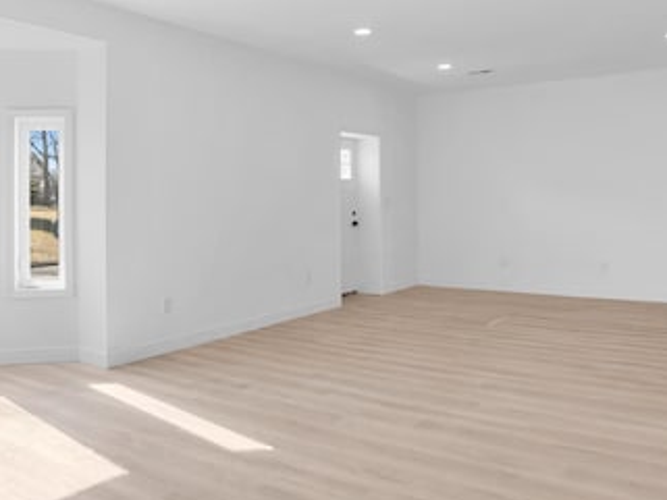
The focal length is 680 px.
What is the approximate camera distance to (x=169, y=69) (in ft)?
18.1

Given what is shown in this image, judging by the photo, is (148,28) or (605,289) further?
(605,289)

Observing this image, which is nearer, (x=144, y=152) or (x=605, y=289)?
(x=144, y=152)

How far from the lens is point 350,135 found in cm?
854

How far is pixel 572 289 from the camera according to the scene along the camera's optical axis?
889 cm

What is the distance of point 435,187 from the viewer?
9799 millimetres

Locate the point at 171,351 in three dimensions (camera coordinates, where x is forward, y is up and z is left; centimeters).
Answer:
(565, -84, 136)

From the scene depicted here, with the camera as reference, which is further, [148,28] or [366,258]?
[366,258]

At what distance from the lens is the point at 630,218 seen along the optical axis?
27.9 ft

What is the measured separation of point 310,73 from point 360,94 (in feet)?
3.75

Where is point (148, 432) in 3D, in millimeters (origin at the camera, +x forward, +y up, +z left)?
(3727, -998, 1021)

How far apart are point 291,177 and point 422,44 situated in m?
1.88

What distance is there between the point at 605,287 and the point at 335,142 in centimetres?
389

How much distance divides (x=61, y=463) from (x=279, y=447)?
1.08 m

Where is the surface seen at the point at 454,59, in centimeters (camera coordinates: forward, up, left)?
(721, 206, -128)

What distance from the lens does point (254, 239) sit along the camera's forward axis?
6.59m

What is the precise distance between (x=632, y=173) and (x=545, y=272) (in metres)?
1.65

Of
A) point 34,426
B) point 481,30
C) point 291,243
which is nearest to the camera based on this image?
point 34,426

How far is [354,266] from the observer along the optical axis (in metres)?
9.10

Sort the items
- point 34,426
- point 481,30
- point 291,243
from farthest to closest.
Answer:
1. point 291,243
2. point 481,30
3. point 34,426

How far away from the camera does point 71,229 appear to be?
523 cm

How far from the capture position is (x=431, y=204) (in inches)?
388

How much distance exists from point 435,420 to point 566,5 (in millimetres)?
3379
